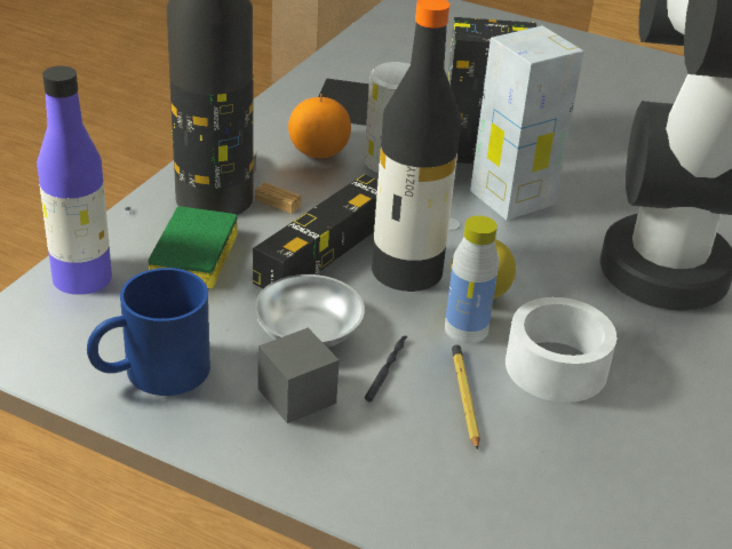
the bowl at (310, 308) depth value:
1155 millimetres
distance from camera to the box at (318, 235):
1185 millimetres
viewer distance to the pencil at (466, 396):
1057 millimetres
